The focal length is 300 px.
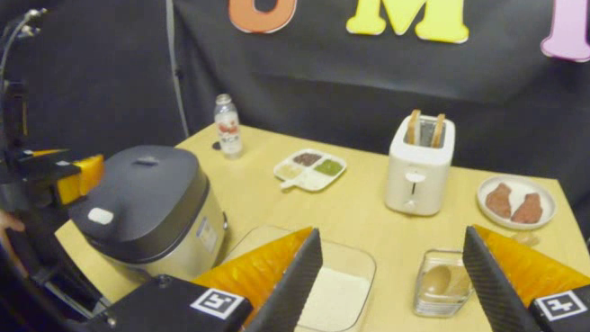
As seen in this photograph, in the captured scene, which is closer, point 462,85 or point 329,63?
point 462,85

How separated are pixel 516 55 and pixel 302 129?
75.3cm

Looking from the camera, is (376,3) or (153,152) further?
(376,3)

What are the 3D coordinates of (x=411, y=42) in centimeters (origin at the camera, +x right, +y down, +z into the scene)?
(32.0, -40.3, 71.6)

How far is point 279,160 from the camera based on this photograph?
845 mm

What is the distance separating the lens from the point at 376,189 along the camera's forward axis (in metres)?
0.682

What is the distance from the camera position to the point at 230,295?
87mm

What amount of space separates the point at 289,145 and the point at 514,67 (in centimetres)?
73.6

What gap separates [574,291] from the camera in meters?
0.051

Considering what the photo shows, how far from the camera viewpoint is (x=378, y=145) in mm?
921

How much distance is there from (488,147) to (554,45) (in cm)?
41.4

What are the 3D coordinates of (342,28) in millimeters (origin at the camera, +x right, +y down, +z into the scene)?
(123, -475, 793)

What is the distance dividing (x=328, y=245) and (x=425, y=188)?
0.751ft

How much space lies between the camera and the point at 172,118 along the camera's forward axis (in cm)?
112.5

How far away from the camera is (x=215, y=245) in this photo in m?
0.467

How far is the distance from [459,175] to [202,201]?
24.42 inches

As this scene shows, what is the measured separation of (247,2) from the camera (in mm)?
858

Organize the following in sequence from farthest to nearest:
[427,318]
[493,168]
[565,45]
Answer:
[493,168], [565,45], [427,318]

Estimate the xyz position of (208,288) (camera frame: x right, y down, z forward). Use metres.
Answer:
(-0.034, 0.048, 0.090)

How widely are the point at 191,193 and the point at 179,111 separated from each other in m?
0.862

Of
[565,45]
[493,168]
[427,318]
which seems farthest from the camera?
[493,168]

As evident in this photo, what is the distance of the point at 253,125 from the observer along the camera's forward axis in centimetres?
109.1

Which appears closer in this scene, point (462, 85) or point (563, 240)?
point (563, 240)
